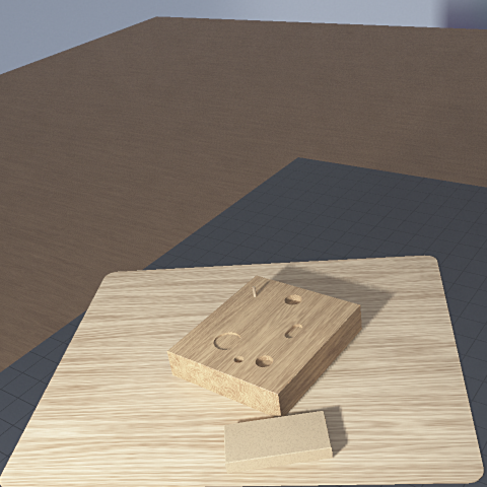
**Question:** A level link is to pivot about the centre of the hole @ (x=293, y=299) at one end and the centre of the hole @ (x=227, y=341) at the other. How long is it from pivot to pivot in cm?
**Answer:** 12 centimeters

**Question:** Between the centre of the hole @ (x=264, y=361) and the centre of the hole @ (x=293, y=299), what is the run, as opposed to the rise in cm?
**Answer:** 13 centimeters

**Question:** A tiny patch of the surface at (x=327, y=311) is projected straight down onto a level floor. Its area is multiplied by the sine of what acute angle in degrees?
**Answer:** 90°

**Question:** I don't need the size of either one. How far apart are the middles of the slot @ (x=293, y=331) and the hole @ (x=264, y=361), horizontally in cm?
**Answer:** 7 centimeters

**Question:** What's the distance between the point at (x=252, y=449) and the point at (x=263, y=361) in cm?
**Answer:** 13 centimeters

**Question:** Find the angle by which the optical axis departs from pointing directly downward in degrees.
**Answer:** 61°

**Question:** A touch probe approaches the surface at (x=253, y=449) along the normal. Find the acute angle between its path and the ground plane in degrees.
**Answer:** 90°

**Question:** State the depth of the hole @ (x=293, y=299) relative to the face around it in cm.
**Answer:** 1 centimeter

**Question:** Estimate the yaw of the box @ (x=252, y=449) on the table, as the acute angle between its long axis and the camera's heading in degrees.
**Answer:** 88°

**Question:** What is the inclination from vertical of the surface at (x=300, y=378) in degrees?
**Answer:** 1°

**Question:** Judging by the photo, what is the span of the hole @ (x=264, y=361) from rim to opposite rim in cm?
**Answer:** 2 centimeters

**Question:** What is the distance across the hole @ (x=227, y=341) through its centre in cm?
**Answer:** 4 centimeters

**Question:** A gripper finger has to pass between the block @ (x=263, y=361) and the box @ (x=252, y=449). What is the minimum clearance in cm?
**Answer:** 1 centimeter

